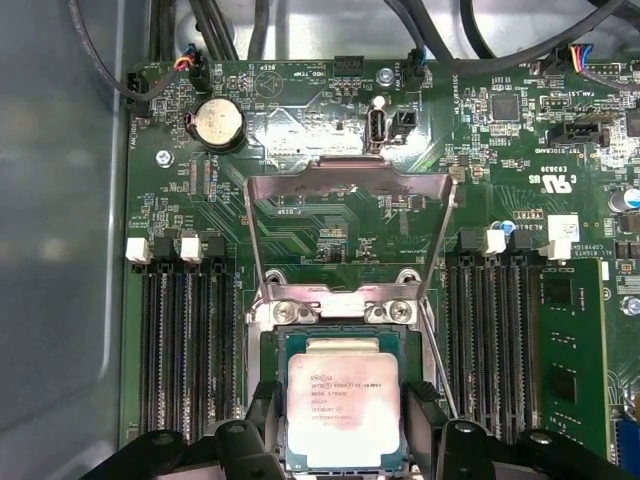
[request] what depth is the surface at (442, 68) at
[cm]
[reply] Close to 17.2 centimetres.
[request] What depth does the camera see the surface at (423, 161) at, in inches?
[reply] 6.6 inches, roughly.
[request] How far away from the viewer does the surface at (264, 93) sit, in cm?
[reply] Depth: 17.1 centimetres.
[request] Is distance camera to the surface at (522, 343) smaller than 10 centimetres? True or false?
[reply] false
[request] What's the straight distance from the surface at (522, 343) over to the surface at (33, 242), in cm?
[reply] ~17.7 centimetres
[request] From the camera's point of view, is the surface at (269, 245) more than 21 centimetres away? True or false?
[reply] false
